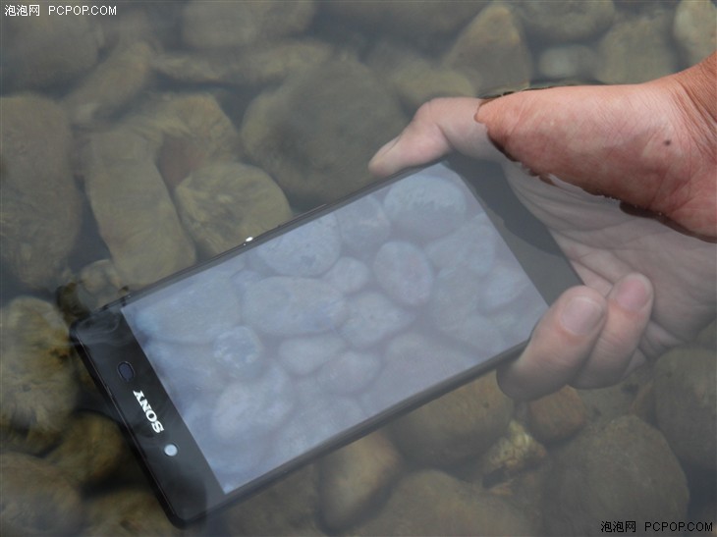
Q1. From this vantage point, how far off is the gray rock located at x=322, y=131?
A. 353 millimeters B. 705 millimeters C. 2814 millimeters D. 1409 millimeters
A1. A

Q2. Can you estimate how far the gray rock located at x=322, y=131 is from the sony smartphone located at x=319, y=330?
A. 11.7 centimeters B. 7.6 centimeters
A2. B

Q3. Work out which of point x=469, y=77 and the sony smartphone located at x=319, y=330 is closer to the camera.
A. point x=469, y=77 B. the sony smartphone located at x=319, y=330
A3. B

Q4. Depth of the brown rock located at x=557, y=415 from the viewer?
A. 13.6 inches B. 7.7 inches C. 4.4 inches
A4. A

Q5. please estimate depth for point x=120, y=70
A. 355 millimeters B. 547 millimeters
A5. A

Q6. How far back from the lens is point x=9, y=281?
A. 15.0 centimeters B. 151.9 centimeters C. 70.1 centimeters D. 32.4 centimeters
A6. D

